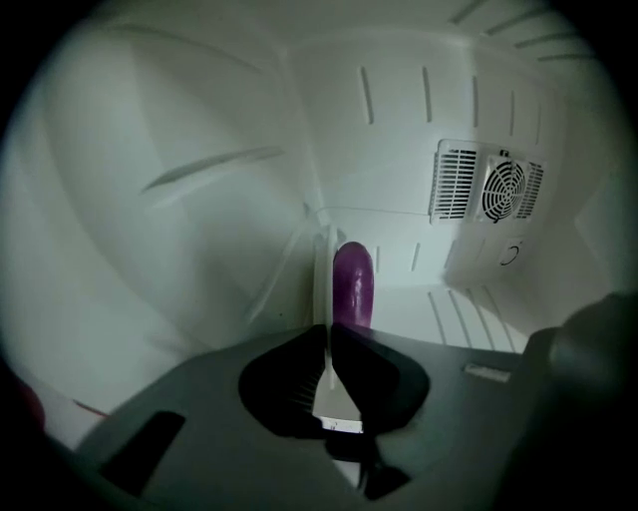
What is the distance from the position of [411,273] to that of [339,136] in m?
0.230

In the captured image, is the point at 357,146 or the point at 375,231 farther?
the point at 375,231

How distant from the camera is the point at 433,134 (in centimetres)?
10.8

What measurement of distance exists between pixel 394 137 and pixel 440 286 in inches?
9.61

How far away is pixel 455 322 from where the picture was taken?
17.3cm

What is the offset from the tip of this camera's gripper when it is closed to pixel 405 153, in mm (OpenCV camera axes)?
(81, -161, 19)

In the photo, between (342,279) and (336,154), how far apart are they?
130 mm

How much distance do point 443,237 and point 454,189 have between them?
0.072 m

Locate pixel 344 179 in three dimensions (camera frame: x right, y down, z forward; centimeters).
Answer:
(2.6, -8.5, 15.9)

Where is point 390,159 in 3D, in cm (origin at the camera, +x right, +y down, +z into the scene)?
(7.3, -10.2, 13.6)

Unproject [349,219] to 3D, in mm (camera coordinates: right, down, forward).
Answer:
(37, -46, 191)

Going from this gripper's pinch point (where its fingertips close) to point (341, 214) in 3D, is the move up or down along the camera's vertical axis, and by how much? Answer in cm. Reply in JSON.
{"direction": "up", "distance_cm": 10.5}

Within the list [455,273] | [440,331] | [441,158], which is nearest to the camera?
[441,158]

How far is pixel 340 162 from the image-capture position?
0.147m

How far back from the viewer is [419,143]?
0.119 meters

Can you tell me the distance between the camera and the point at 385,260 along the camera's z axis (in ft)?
0.748

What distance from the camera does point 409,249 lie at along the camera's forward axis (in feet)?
0.680

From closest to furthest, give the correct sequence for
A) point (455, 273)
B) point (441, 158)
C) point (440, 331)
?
point (441, 158) → point (440, 331) → point (455, 273)

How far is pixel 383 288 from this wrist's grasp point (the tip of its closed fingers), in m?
0.173

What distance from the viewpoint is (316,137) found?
13.1 centimetres

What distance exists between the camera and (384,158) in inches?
5.40

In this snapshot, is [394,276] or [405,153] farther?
[394,276]

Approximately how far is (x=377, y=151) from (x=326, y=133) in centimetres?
5.5

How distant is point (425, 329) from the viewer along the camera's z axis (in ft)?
0.603

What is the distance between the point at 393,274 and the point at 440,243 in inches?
3.58

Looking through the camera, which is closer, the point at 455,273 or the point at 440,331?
the point at 440,331
